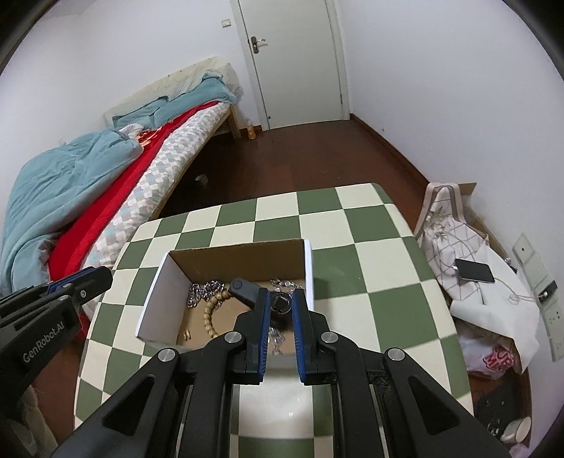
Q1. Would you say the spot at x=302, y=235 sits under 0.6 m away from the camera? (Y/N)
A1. Y

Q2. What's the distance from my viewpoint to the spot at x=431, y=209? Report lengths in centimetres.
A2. It's about 54.5 cm away.

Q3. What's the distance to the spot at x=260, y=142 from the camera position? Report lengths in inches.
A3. Estimated at 71.3 in.

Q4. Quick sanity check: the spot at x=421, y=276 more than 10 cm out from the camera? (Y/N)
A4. Y

